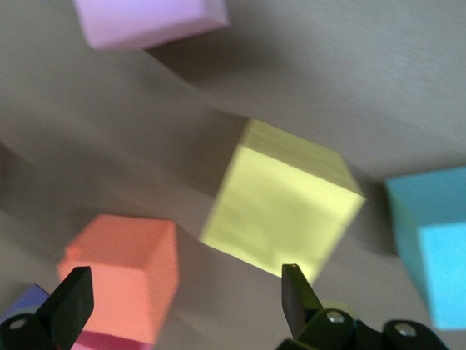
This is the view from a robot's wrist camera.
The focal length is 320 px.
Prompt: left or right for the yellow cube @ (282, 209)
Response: right

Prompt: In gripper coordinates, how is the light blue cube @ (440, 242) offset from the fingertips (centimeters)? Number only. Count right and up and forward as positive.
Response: 11.7, 2.0, -1.6

